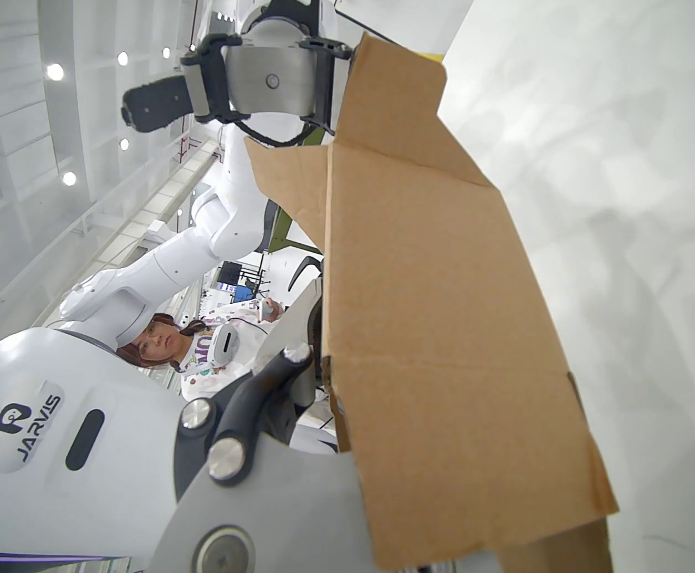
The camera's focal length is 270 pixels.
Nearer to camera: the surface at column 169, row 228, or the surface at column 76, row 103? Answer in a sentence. The closer one is the surface at column 76, row 103.
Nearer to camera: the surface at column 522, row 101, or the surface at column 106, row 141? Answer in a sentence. The closer one is the surface at column 522, row 101.
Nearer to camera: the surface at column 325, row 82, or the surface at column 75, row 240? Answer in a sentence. The closer one is the surface at column 325, row 82.
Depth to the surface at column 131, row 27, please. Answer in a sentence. I'd estimate 3.63 m.
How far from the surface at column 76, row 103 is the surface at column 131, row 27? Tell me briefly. Roughly 1.70 m in a straight line.
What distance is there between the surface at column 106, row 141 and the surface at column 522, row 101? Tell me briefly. Best guess: 6.20 m.
